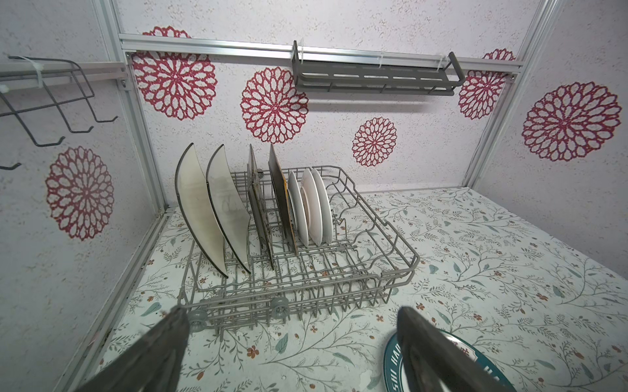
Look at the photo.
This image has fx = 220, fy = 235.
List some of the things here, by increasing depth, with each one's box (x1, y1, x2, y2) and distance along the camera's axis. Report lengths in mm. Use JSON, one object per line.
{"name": "dark plate", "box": [269, 144, 297, 254], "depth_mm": 455}
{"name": "small white plate", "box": [288, 171, 309, 248], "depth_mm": 480}
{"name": "small white plate", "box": [310, 168, 333, 244], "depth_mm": 489}
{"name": "small white plate", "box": [301, 169, 323, 246], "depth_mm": 507}
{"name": "gray metal dish rack", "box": [178, 166, 420, 337], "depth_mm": 542}
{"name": "gray metal hanging shelf", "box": [291, 41, 465, 96], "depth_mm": 549}

